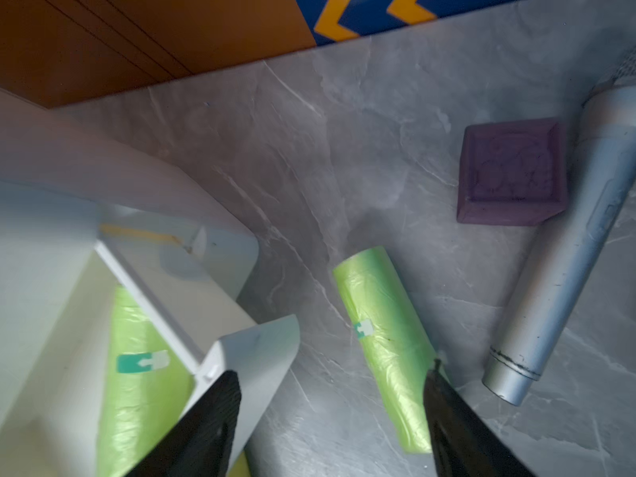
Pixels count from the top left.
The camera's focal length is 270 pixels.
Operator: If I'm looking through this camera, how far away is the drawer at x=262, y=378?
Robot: 6.3 in.
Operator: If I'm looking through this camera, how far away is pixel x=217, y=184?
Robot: 13.8 in.
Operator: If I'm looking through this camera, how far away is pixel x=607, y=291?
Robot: 7.2 in.
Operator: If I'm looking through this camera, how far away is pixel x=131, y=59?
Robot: 15.4 in.
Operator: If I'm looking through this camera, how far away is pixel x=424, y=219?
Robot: 9.5 in.
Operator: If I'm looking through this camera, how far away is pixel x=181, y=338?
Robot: 5.4 in.
